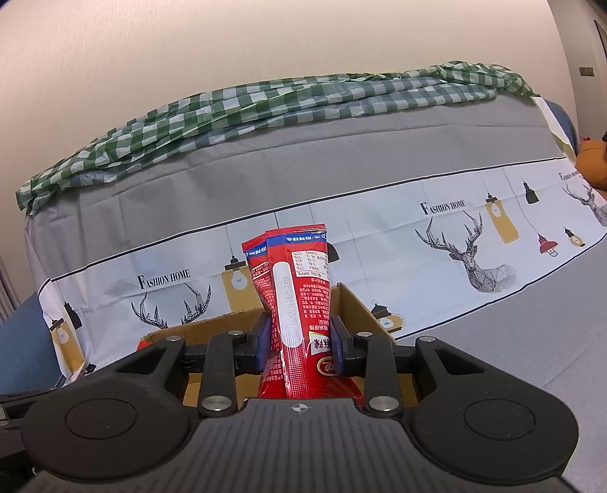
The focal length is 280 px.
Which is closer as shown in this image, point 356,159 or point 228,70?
point 356,159

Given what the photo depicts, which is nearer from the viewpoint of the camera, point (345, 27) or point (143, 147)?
point (143, 147)

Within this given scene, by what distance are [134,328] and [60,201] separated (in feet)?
1.122

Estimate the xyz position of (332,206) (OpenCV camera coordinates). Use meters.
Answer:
(0.062, -0.096, 0.553)

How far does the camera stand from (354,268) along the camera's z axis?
0.542 meters

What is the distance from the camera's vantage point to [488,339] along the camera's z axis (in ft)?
1.201

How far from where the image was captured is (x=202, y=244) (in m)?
0.526

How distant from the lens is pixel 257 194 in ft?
1.762

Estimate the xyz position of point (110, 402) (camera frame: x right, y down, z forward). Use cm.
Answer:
(-4.4, 3.4, 4.9)

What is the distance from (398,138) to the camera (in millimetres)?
575

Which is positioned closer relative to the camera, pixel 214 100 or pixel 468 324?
pixel 468 324

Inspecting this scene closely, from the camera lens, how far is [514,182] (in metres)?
0.591

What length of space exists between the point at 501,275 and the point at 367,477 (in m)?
0.612

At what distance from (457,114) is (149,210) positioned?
77.5cm

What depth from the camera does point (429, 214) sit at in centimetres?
56.0

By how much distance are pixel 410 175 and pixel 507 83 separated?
1.917 feet

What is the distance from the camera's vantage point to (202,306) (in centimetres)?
52.1

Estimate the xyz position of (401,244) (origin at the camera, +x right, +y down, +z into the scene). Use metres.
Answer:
(0.204, -0.022, 0.548)

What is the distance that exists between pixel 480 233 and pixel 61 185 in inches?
37.02

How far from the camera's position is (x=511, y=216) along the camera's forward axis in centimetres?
56.0

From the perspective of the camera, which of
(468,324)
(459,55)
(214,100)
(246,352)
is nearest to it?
(246,352)

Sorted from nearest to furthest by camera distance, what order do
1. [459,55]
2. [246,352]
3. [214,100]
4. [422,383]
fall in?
[422,383]
[246,352]
[214,100]
[459,55]

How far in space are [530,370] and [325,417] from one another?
41.7 centimetres
